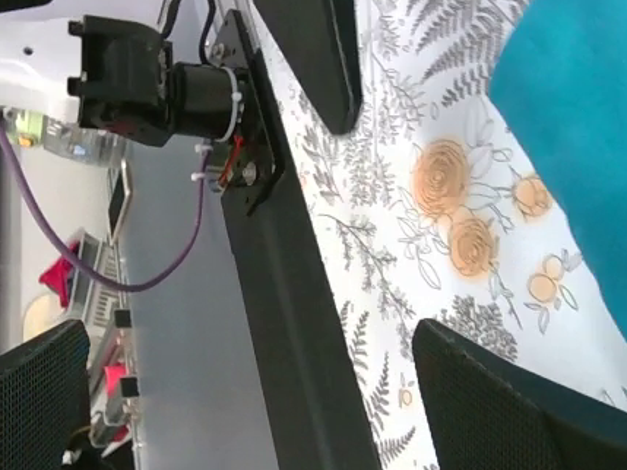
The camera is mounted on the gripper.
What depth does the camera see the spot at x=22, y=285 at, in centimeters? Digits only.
230.9
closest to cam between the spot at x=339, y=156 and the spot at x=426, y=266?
spot at x=426, y=266
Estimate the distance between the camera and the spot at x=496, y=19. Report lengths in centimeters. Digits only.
27.4
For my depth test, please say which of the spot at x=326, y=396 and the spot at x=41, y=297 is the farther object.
spot at x=41, y=297
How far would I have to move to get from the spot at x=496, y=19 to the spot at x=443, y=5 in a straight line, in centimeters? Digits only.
3.9
